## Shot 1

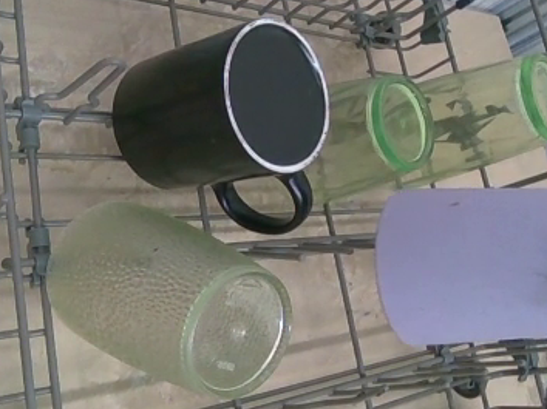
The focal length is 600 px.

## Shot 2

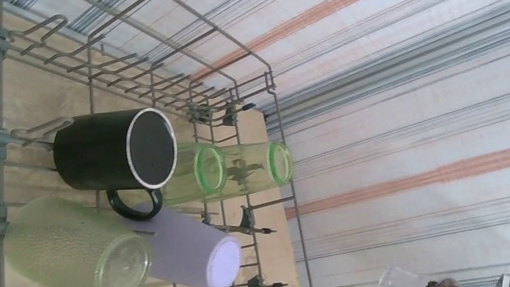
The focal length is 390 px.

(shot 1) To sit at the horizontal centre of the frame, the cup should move right.
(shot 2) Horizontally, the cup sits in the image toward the left.
